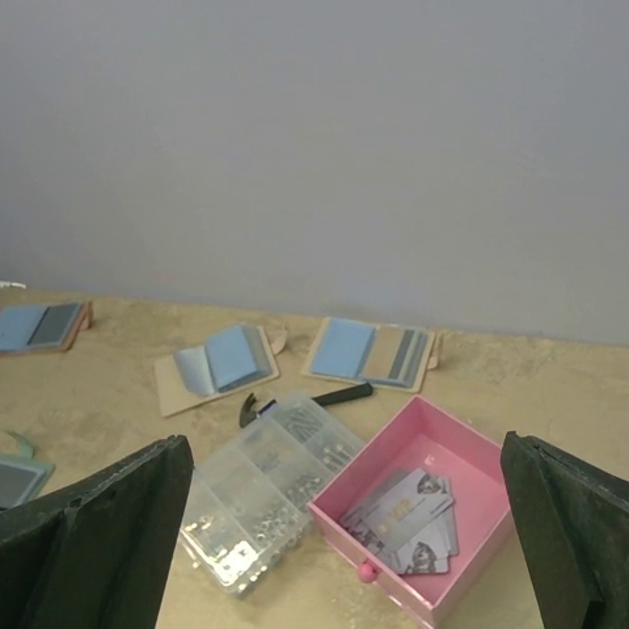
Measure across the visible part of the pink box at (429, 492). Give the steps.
Actual span ≈ 18.2 cm
Endpoints: (361, 580), (477, 433)
Span in pixels = √((477 − 361)² + (580 − 433)²) = 187 px
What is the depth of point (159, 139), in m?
0.69
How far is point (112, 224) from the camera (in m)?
0.82
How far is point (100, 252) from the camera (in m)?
0.87
